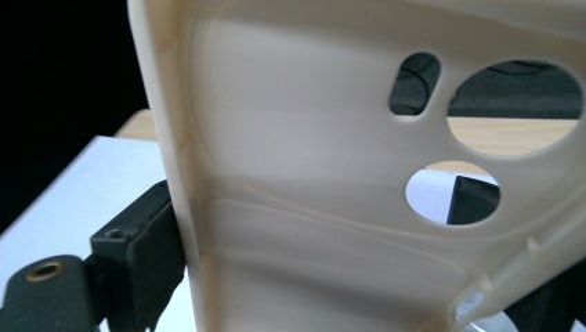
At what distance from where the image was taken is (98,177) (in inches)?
19.42

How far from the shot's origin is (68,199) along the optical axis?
0.487 metres

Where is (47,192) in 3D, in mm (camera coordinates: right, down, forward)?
(-430, 48, 524)

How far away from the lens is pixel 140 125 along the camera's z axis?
21.64 inches

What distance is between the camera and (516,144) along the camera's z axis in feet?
0.906

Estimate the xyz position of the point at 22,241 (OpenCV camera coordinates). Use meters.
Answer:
(-0.418, 0.118, 0.463)

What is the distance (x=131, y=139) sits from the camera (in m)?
0.530

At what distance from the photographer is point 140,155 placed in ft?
1.597

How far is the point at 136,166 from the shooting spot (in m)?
0.471

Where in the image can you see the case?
(311, 208)

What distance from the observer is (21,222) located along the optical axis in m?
0.497

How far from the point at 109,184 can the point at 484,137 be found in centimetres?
50.9
